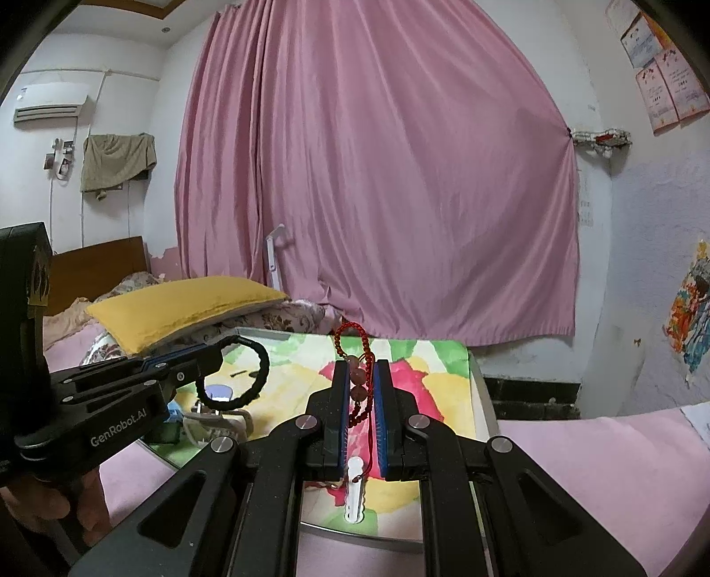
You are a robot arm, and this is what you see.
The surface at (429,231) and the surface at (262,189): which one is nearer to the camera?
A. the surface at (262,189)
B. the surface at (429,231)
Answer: B
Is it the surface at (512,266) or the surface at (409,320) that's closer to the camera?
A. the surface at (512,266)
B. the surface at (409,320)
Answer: A
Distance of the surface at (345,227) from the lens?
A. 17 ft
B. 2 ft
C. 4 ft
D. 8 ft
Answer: C
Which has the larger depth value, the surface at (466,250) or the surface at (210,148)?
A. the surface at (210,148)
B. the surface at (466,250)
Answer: A
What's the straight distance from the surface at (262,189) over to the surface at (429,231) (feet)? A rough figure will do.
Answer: 3 ft.
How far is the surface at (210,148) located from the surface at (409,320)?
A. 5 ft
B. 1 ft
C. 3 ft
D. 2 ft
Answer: A
